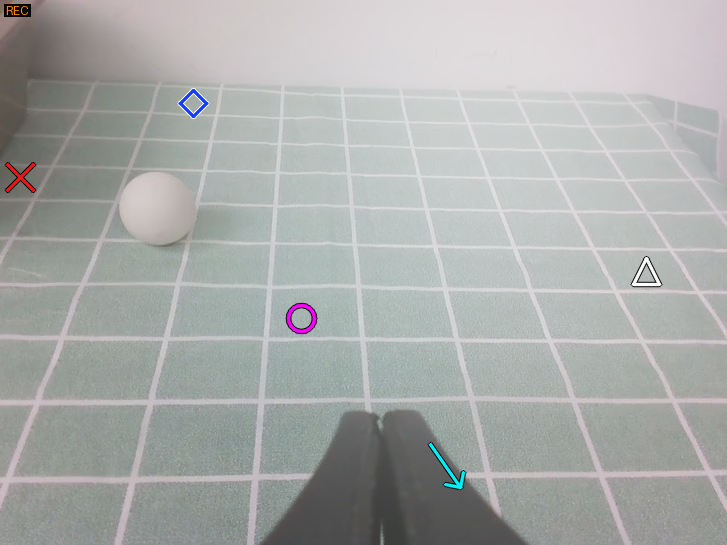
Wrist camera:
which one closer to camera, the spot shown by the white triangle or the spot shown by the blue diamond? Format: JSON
{"answer": "spot shown by the white triangle"}
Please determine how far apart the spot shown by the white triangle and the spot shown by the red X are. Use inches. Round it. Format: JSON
{"answer_in": 15}
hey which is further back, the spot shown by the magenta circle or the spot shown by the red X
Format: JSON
{"answer": "spot shown by the red X"}
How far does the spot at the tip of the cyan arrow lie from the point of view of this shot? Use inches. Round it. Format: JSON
{"answer_in": 3}
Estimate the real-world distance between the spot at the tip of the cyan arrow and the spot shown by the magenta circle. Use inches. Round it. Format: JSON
{"answer_in": 10}
